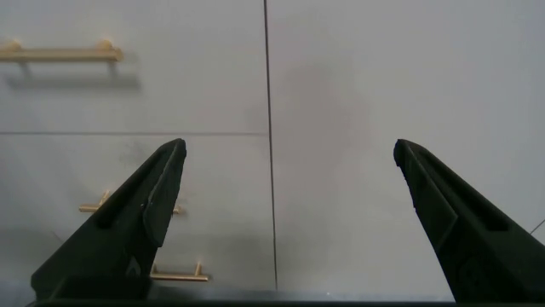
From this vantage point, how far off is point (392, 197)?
39.9 centimetres
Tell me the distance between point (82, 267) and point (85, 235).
1.0 centimetres
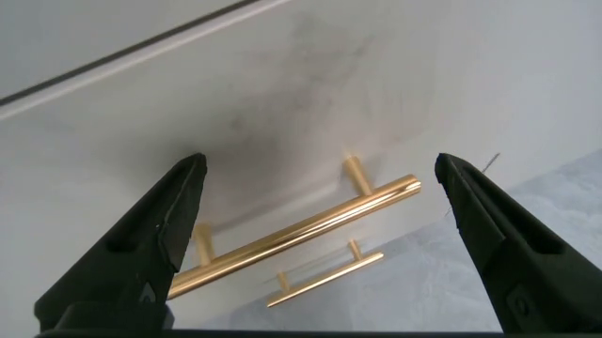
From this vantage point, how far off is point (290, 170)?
15.6 centimetres
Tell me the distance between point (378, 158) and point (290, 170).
5.3 centimetres
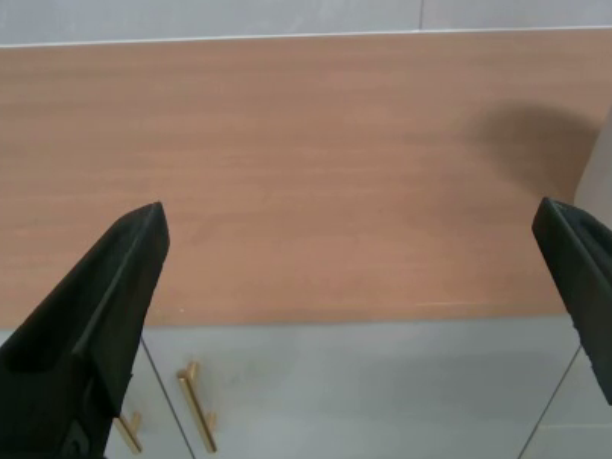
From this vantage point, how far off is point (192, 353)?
41.2 centimetres
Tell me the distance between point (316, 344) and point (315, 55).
49.5 centimetres
